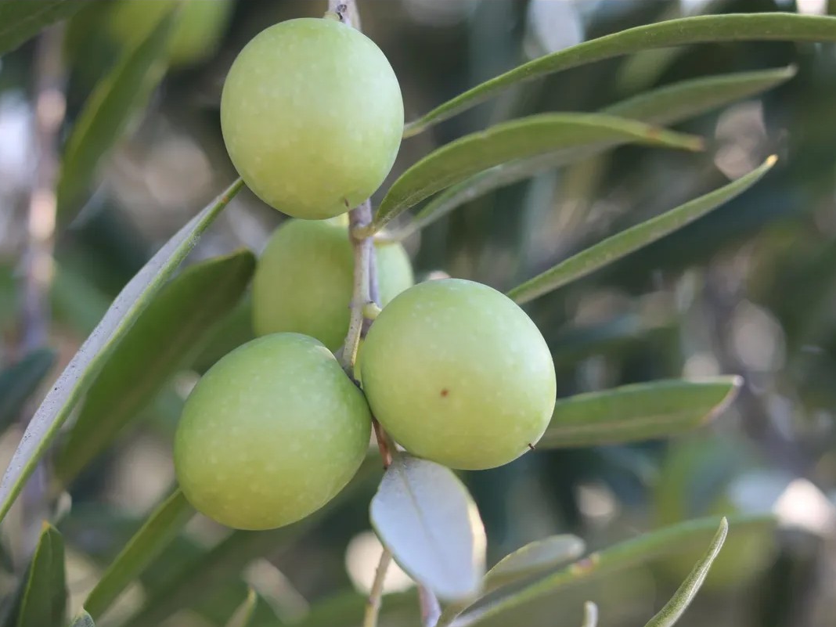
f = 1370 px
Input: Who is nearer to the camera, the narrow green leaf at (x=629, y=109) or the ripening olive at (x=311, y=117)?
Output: ripening olive
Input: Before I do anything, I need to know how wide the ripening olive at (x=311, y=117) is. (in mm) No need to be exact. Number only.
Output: 20
